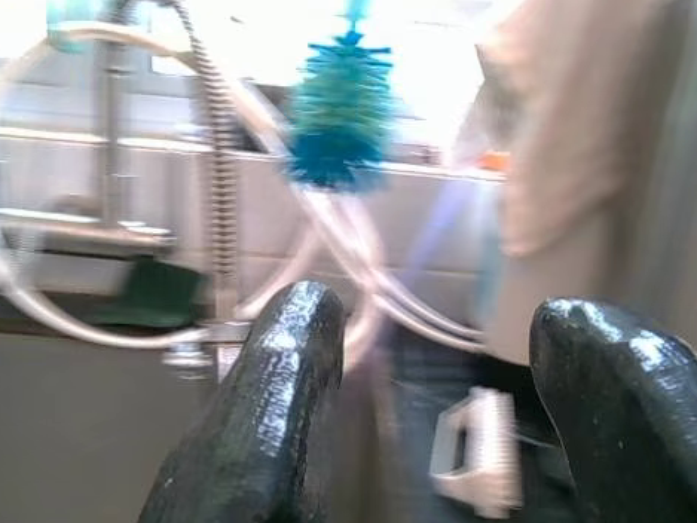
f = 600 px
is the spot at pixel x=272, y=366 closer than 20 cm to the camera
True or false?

true

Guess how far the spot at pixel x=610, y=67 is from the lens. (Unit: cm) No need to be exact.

approx. 32 cm

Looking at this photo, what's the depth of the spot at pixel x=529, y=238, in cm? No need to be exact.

approx. 34 cm

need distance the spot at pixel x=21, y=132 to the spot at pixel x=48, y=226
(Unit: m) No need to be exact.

approx. 0.09 m

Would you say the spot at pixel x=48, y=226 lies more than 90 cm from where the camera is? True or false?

false

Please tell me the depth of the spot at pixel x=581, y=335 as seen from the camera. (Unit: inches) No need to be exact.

approx. 3 in

